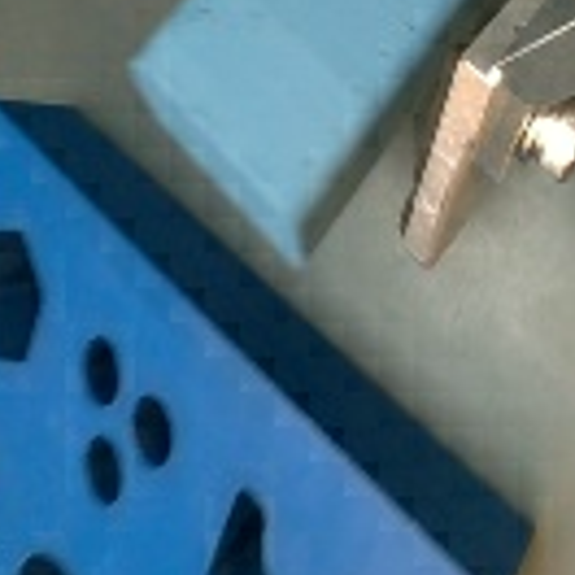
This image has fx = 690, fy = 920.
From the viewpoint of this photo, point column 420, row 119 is 23.0 cm away.
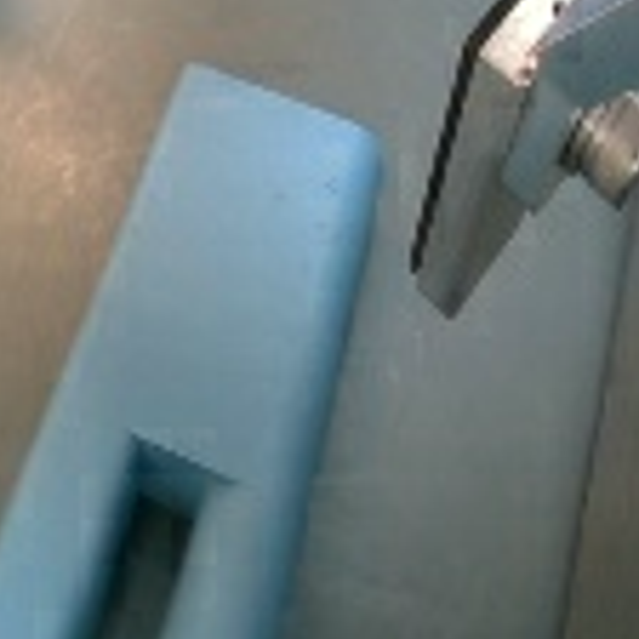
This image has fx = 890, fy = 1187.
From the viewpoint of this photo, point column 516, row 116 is 11.0 cm away.
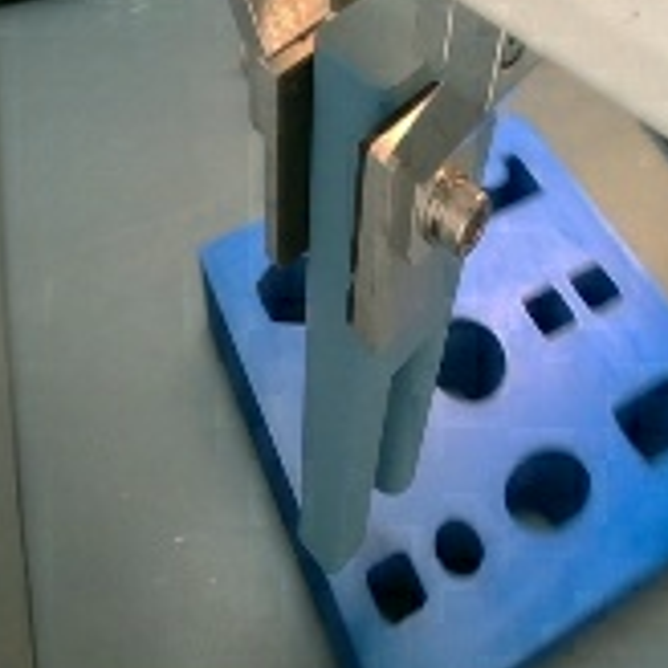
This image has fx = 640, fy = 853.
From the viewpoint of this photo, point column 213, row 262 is 36.5 cm away.
